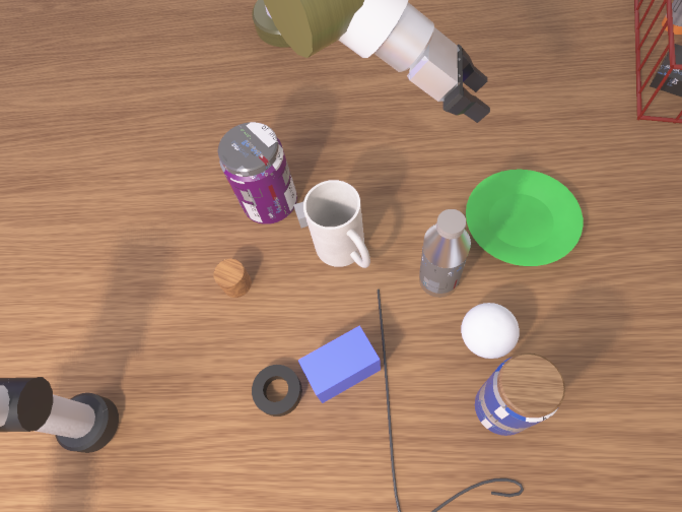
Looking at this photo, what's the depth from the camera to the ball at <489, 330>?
around 57.8 centimeters
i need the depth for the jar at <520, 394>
around 46.8 centimeters
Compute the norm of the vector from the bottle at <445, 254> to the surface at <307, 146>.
around 34.0 centimeters
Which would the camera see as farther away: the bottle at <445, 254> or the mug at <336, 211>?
the mug
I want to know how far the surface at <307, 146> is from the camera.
around 79.8 centimeters
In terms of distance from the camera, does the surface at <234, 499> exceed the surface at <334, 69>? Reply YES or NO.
NO
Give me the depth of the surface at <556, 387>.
around 46.8 centimeters
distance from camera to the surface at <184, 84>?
around 88.4 centimeters
